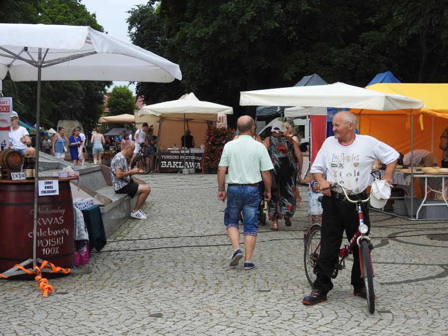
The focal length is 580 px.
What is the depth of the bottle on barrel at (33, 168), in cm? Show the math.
Endpoints: (33, 157), (33, 177)
Actual size ≈ 22.5 cm
Apparent size = 177 − 157 = 20 px
Distance from the camera = focal length × actual size ÷ apparent size = 580 × 22.5 ÷ 20 = 652.5 cm
